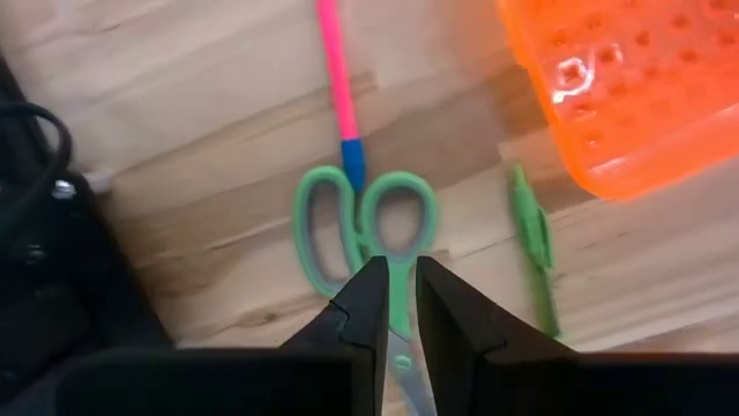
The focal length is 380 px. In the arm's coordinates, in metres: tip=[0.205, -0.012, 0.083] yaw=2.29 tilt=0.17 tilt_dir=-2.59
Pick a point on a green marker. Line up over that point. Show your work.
Green marker: at (534, 244)
Going straight down, the gripper lands at: (387, 215)
Gap right in the picture ≈ 0.079 m
Gap up in the picture ≈ -0.016 m
Picture right, in the arm's axes = (cos(yaw), sin(yaw)) = (cos(2.29), sin(2.29)) = (-0.659, 0.752)
Picture up, in the arm's axes = (-sin(yaw), cos(yaw)) = (-0.752, -0.659)
Move = gap right * picture right + gap up * picture up = 0.079 * (-0.659, 0.752) + (-0.016) * (-0.752, -0.659) = (-0.040, 0.070) m
Target = tip + move = (0.205, -0.012) + (-0.040, 0.070) = (0.165, 0.058) m
Distance to move = sqrt((-0.040)^2 + 0.070^2) = 0.081 m
Lined up to begin with (within 0.02 m)? 0.081 >= 0.02, so no
